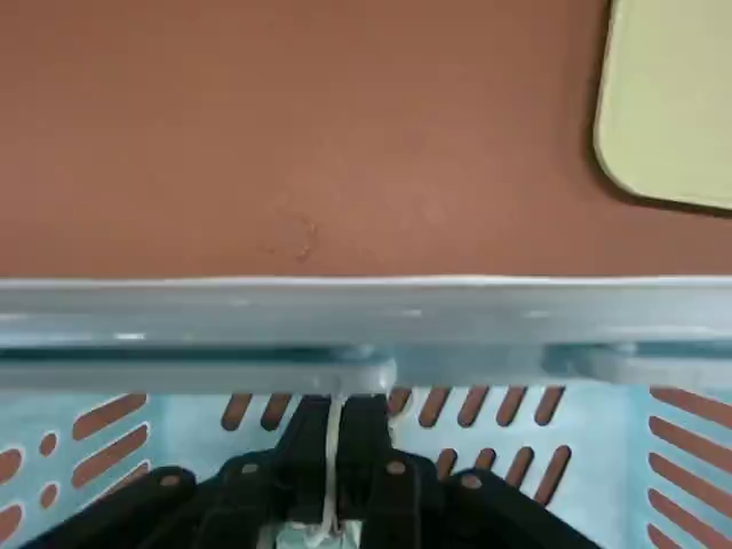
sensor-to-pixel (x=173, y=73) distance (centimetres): 23.6
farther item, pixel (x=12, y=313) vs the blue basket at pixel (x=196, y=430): blue basket at pixel (x=196, y=430)
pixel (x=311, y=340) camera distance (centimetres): 6.9
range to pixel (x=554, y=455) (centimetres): 25.1
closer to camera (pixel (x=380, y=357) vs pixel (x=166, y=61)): pixel (x=380, y=357)
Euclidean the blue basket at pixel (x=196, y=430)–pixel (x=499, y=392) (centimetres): 17.0
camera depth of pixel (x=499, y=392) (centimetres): 24.9
